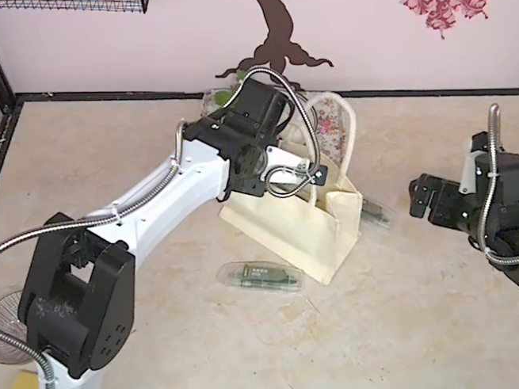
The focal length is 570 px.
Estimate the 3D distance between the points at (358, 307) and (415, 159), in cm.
34.4
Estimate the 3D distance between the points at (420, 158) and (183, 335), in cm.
57.1
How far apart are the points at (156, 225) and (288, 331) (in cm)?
42.7
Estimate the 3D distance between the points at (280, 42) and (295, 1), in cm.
9.5
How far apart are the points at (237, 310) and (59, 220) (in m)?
0.468
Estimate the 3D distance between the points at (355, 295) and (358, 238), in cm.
10.2
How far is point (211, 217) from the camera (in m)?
1.031
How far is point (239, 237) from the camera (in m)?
1.008
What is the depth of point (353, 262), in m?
0.977
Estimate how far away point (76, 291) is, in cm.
54.1
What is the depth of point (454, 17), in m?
1.161
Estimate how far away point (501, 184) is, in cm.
69.7
